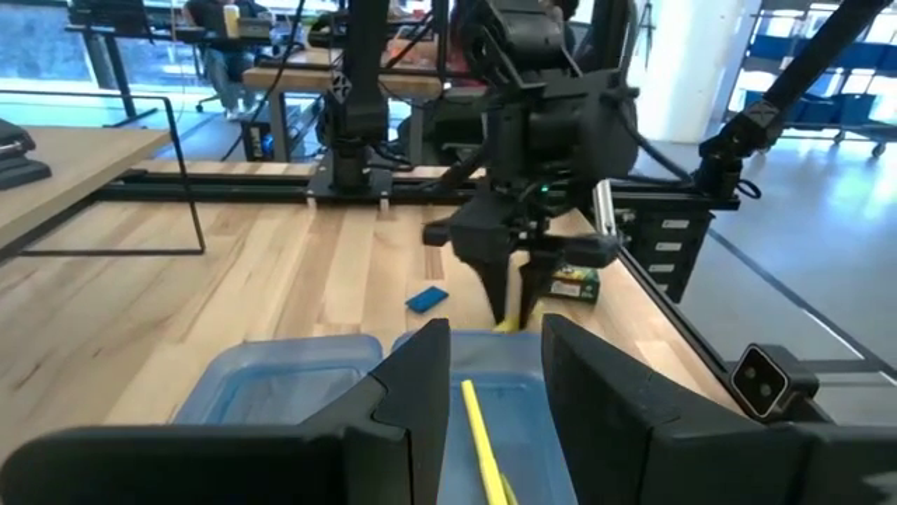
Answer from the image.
[request] left/right distance from the fingertips to the small blue eraser near 425,300
[reply] left 1.6 in
[request] Would the hand remain short of the yellow marker near 491,479 following a 3 in forward move along its axis? Reply YES or NO.
[reply] YES
[request] What's the end-effector-frame vertical offset between the gripper's line and the yellow marker near 491,479?
[reply] down 7.2 in
[request] How far ahead, along the approach direction, is the small blue eraser near 425,300 from the gripper fingers?
[reply] 13.4 in
